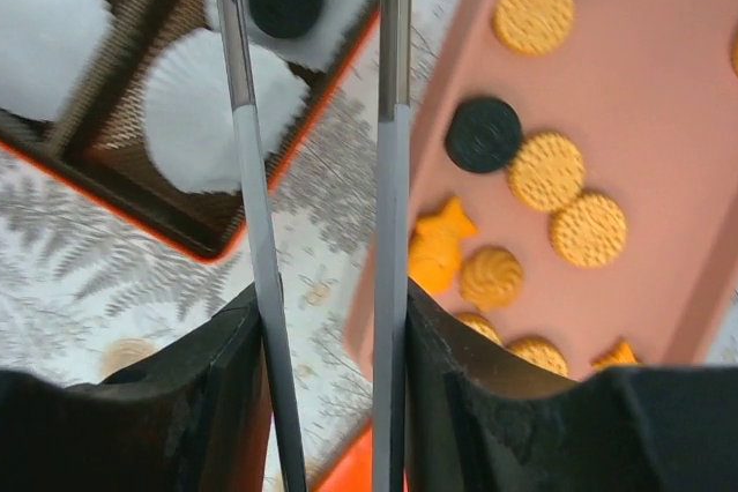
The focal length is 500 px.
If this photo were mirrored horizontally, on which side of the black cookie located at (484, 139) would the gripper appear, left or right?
Right

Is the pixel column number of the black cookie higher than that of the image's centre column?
Yes

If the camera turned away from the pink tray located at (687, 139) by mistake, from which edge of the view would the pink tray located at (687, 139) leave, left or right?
Right

